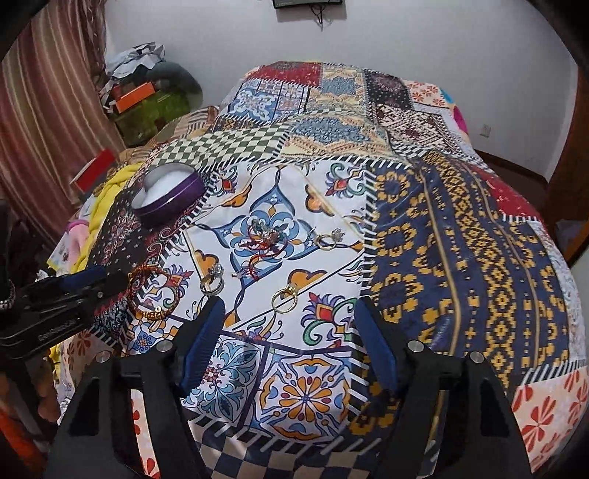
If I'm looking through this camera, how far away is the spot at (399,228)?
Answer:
I'd say 7.6 inches.
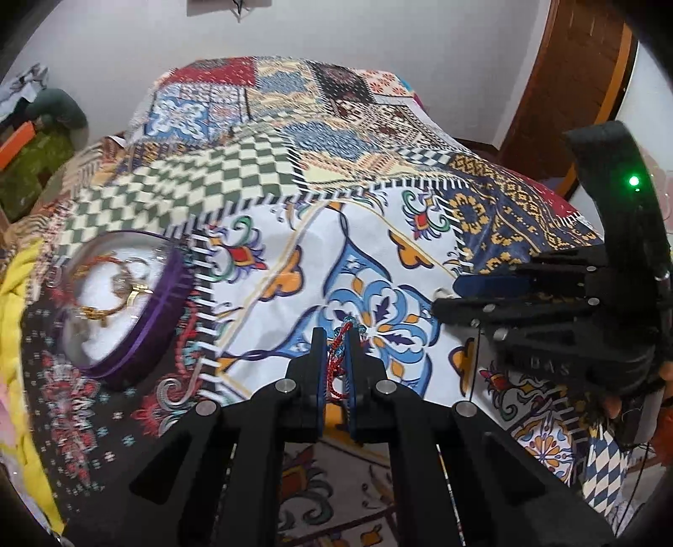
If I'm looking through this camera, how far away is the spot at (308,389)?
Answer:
I'd say 3.0 inches.
